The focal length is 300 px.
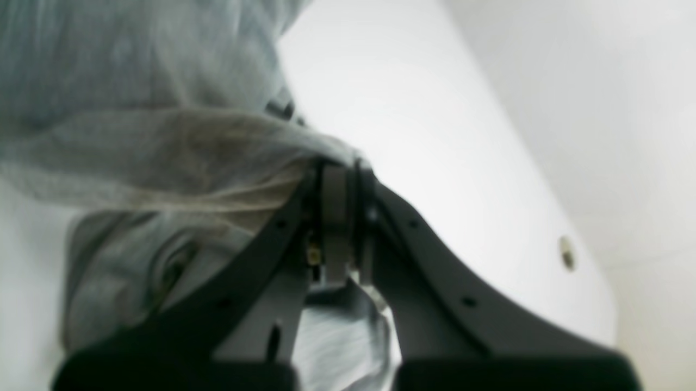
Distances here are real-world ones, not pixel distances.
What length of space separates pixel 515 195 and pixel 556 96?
0.193 m

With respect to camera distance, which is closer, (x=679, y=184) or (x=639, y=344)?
(x=679, y=184)

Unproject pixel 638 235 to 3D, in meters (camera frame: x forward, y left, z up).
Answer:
(0.607, -0.594, -0.082)

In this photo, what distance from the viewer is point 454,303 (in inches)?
2.30

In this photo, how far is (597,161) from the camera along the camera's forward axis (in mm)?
561

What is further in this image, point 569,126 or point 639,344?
point 639,344

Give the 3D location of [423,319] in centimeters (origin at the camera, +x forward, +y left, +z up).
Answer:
(6.9, -1.7, -2.9)

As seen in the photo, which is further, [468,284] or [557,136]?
[557,136]

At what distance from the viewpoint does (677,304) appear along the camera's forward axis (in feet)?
2.145

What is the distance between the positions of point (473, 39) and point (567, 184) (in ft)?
1.161

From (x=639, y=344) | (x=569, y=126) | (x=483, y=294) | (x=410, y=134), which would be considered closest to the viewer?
(x=483, y=294)

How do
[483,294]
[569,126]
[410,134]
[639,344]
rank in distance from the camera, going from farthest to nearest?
1. [639,344]
2. [569,126]
3. [410,134]
4. [483,294]

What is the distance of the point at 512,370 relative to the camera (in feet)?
0.126

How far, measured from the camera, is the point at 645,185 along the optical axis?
0.546m

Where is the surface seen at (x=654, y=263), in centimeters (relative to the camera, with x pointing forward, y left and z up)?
(62.4, -64.7, -14.3)

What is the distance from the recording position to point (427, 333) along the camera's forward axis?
0.068 meters

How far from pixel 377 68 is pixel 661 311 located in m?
0.875

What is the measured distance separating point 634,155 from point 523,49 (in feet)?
0.904

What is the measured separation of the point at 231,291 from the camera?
0.203 feet

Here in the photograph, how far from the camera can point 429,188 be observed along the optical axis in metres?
0.396

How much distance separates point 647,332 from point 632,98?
636 millimetres

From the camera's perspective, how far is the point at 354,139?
1.083 feet

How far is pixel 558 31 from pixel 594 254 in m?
0.504
